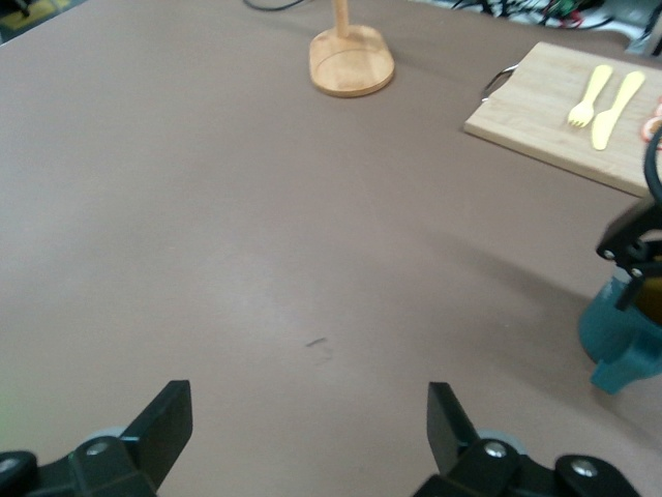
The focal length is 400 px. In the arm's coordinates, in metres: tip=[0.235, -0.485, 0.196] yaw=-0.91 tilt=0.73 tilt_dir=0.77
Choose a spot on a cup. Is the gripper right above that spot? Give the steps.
Cup: pixel (619, 334)
Going straight down, the gripper lands at: (349, 475)
Offset right in the image: about 0.221 m
Offset up in the image: about 0.082 m
Image right, in the arm's axes = (cos(yaw), sin(yaw)) = (cos(-0.91), sin(-0.91)) = (0.614, -0.790)
Image up, in the arm's axes = (-sin(yaw), cos(yaw)) = (0.790, 0.614)
Move = offset right * image right + offset up * image up = 0.221 * (0.614, -0.790) + 0.082 * (0.790, 0.614) = (0.200, -0.124) m
Target = tip + move = (0.235, -0.485) + (0.200, -0.124) = (0.435, -0.609) m
Length of the move = sqrt(0.200^2 + (-0.124)^2) = 0.235 m
Lined up (within 0.02 m)? 0.235 >= 0.02, so no
